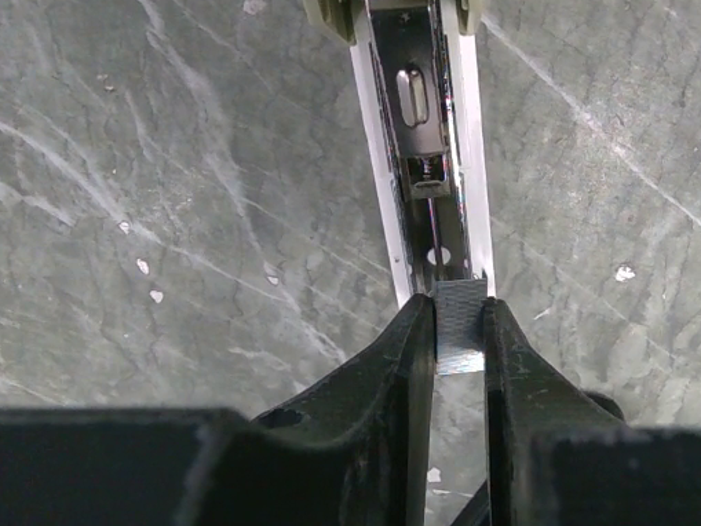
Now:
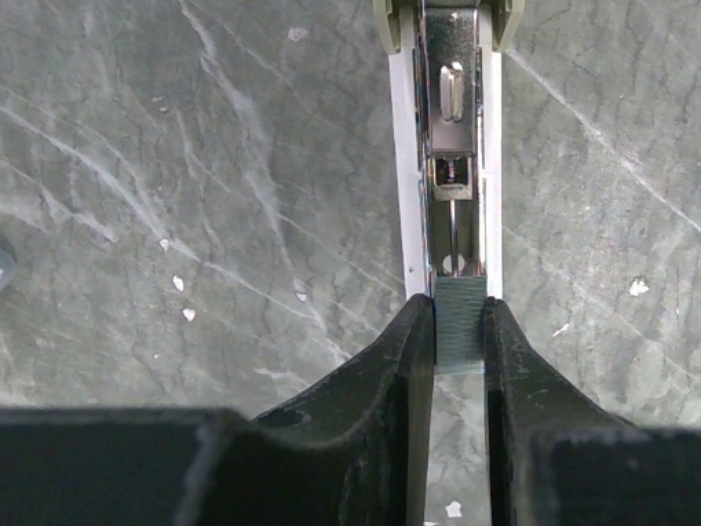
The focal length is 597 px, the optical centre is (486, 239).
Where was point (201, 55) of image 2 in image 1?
[147, 29]
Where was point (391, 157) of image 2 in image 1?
[362, 141]
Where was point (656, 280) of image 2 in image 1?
[643, 266]
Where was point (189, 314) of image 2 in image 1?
[157, 296]
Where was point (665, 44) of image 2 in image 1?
[667, 21]
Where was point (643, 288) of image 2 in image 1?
[630, 274]
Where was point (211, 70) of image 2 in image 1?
[159, 46]
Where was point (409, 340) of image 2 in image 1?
on the gripper
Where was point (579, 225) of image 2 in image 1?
[564, 211]
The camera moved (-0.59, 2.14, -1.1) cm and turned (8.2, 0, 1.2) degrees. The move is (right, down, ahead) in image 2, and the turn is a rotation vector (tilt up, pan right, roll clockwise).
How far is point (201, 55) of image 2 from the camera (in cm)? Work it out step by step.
Match in image 1: (147, 29)
Lens distortion: small
Corrected for the turn = (147, 29) rotated by (-8.2, 0, -1.2) degrees = (156, 128)
Disparity in y = 128 - 55 = 73 px
Pixels from centre = 128 - 239 = -111 px
Depth = (focal length * move down - pixels from centre * move ahead) / disparity = (597 * 2.14 - (-111) * (-1.1)) / 73 = (1277.58 - 122.1) / 73 = 1155.48 / 73 = 15.8 cm
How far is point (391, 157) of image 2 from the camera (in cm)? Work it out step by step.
Match in image 1: (362, 141)
Lens distortion: small
Corrected for the turn = (362, 141) rotated by (-8.2, 0, -1.2) degrees = (362, 230)
Disparity in y = 230 - 157 = 73 px
Pixels from centre = 230 - 239 = -9 px
Depth = (focal length * move down - pixels from centre * move ahead) / disparity = (597 * 2.14 - (-9) * (-1.1)) / 73 = (1277.58 - 9.9) / 73 = 1267.68 / 73 = 17.4 cm
